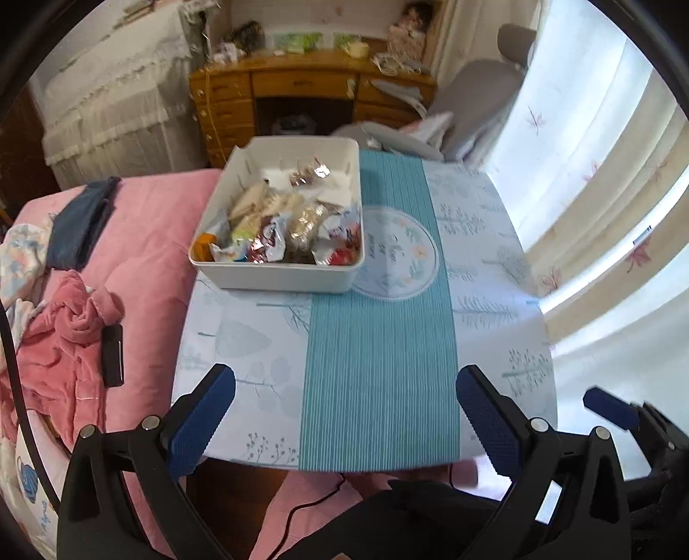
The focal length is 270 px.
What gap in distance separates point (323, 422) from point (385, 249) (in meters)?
0.301

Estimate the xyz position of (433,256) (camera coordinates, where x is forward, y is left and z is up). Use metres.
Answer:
(0.464, -0.167, 0.066)

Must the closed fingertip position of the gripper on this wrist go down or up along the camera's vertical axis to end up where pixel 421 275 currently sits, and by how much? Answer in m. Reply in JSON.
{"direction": "up", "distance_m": 0.064}

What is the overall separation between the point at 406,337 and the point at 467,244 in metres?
0.247

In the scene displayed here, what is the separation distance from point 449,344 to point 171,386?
580 mm

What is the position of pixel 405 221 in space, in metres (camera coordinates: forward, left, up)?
(0.496, -0.123, 0.138)

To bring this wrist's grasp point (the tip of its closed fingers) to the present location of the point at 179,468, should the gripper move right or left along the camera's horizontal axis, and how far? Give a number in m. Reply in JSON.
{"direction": "left", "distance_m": 0.053}

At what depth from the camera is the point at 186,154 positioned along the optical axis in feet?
3.887

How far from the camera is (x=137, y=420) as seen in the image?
389 mm

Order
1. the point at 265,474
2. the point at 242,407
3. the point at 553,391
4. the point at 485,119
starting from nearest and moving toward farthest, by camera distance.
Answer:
1. the point at 242,407
2. the point at 553,391
3. the point at 485,119
4. the point at 265,474

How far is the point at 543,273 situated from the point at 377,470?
0.483 m

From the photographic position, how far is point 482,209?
0.544 meters

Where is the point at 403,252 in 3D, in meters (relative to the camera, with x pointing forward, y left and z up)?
(0.461, -0.108, 0.071)

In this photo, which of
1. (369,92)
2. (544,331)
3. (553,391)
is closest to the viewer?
(553,391)

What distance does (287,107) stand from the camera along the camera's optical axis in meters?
1.389

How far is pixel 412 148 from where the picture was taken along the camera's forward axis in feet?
1.951

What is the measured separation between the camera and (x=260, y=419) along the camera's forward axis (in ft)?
1.039

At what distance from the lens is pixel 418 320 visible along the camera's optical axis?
1.325ft

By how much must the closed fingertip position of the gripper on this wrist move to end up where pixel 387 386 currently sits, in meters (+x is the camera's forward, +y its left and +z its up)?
(0.223, -0.063, -0.097)

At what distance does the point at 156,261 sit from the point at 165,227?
0.110 meters

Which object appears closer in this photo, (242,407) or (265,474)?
(242,407)

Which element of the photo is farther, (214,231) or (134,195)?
(134,195)

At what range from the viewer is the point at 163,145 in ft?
3.431

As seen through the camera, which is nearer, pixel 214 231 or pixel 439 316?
pixel 214 231

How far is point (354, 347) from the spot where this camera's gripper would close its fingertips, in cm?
25.0

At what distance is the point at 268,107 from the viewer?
3.890ft

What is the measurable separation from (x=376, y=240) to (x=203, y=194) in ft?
1.770
